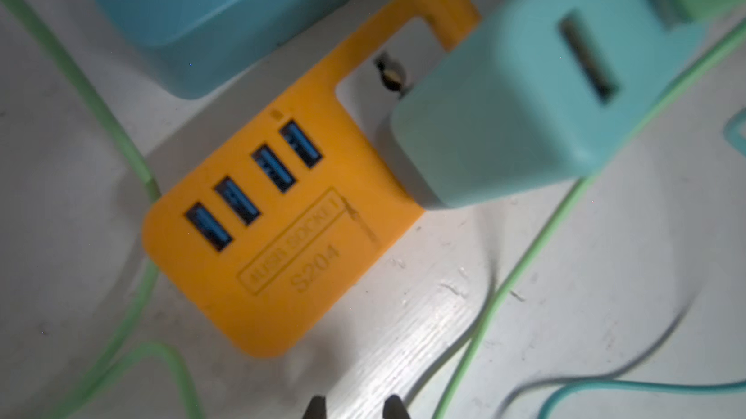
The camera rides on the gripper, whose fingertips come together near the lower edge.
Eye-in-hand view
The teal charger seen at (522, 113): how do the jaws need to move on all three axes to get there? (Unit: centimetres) right: 2.9 / up: 8.2 / back: 0.6
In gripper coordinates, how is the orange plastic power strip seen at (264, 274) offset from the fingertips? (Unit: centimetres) left: 2.4 / up: 4.3 / forward: 0.7
